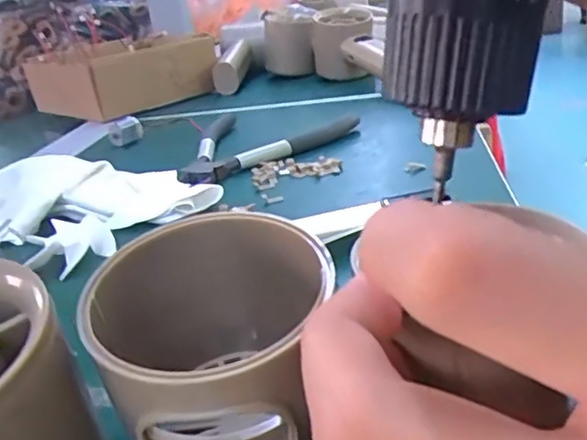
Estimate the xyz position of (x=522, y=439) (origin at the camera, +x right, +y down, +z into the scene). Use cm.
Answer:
(3.1, 3.0, 8.3)

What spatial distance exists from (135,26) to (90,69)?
30.2cm

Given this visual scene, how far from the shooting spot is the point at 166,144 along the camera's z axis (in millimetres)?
490

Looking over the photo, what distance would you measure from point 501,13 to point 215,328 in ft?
0.376

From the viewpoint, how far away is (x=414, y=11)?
0.429ft

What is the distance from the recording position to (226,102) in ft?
1.848

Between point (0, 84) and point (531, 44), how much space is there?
73.1cm

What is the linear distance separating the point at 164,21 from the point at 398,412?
3.300 ft

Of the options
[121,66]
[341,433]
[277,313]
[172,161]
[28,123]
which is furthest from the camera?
[28,123]

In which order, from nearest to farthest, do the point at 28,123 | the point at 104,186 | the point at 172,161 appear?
the point at 104,186 → the point at 172,161 → the point at 28,123

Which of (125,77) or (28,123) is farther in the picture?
(28,123)

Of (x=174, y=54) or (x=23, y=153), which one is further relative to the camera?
(x=23, y=153)

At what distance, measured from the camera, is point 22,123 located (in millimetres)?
745

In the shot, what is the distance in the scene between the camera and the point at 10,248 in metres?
0.322

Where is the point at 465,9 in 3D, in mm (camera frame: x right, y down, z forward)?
(35, -43, 125)

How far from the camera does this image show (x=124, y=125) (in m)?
0.477

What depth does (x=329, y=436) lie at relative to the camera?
0.090 m

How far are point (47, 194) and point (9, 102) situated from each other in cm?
46.0

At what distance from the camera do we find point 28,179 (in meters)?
0.347

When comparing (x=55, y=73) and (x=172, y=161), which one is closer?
(x=172, y=161)

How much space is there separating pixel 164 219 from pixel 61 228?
5.1cm

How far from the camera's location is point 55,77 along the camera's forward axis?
1.935 ft

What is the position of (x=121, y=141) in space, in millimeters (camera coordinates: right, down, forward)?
(-135, -61, 479)
